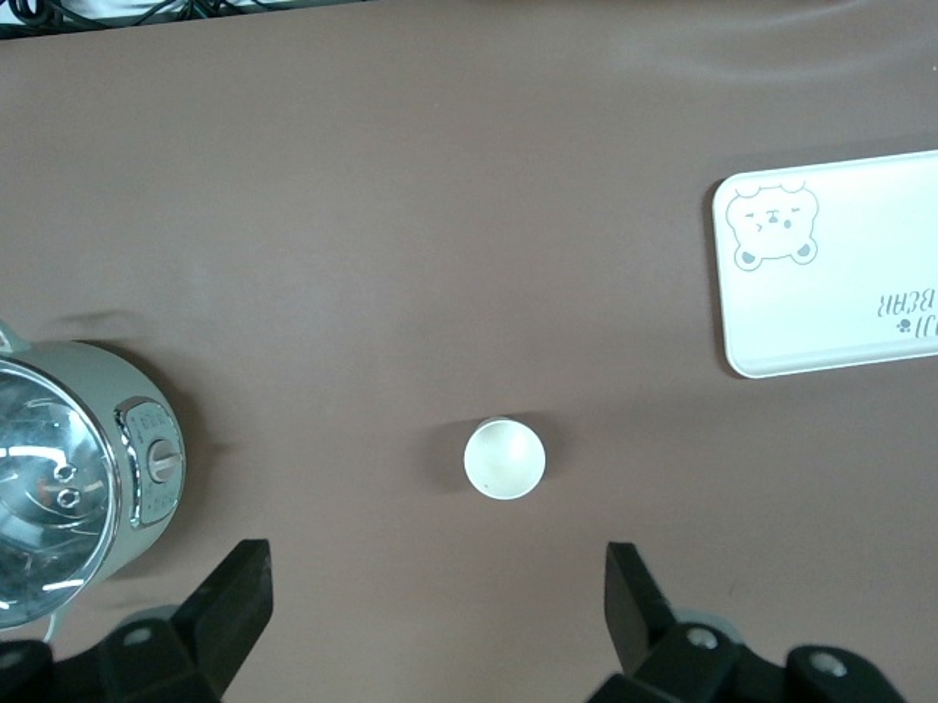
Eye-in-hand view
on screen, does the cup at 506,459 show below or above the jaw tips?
above
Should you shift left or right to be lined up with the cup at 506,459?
right
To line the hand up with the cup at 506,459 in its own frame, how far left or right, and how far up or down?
4.3 centimeters right, then 7.9 centimeters down
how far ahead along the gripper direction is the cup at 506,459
41.7 centimeters
